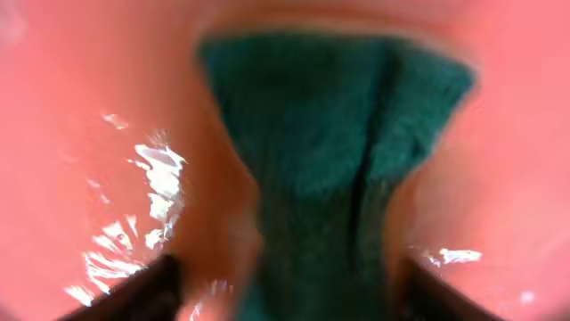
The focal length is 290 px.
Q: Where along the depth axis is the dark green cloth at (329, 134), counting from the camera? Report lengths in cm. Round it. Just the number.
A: 7
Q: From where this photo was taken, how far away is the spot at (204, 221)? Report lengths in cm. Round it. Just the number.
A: 8
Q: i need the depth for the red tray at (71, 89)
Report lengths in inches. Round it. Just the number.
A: 3
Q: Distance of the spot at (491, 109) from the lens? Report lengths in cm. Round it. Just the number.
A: 7
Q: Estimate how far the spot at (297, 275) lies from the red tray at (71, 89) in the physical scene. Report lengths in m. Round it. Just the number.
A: 0.08
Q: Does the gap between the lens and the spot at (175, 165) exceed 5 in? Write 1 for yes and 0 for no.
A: 0
